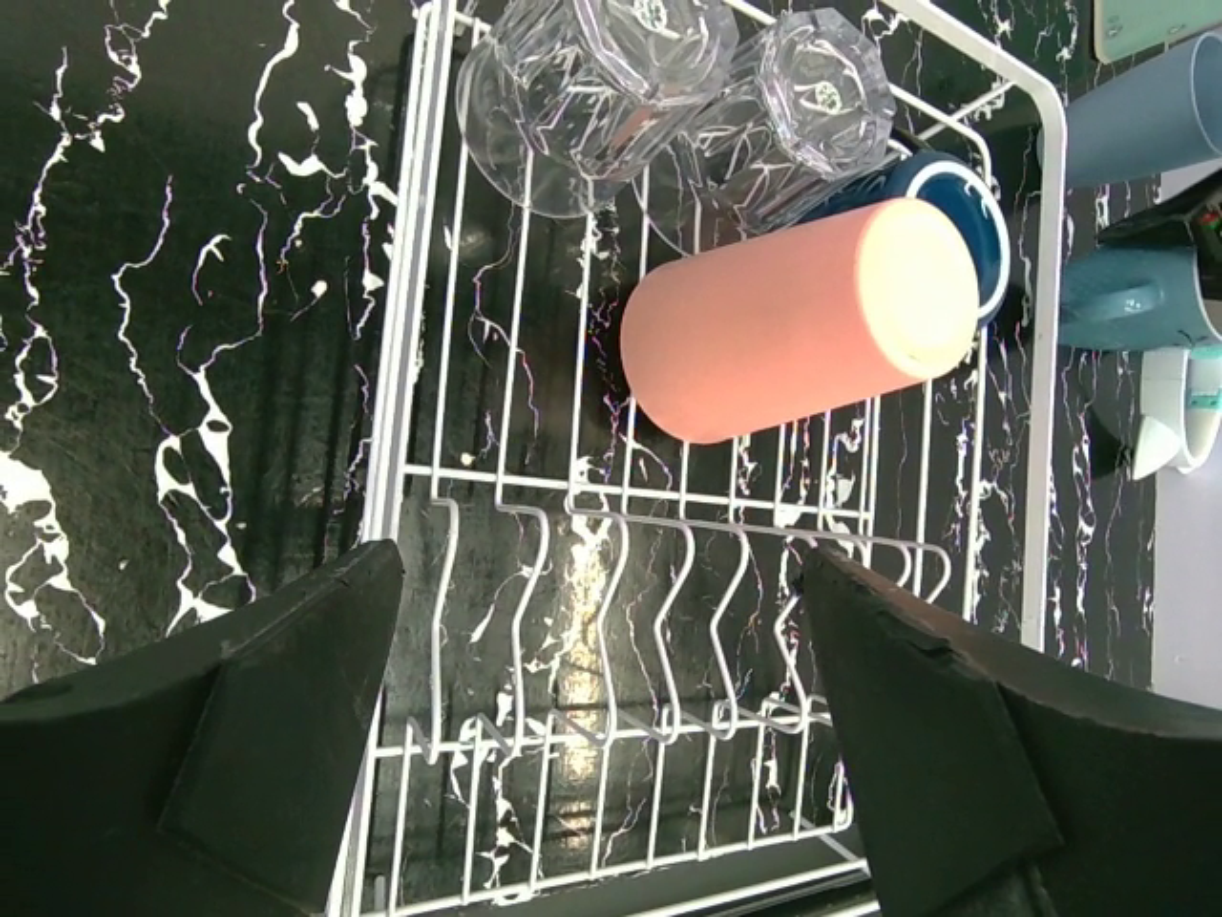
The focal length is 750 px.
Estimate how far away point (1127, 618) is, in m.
0.613
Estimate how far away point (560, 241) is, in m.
0.346
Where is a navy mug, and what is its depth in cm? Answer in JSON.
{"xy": [940, 180], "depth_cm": 32.0}
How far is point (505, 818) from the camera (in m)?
0.327
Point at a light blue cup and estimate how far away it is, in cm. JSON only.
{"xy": [1127, 297], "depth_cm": 45.8}
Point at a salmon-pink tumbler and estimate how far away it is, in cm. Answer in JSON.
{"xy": [829, 314], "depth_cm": 24.1}
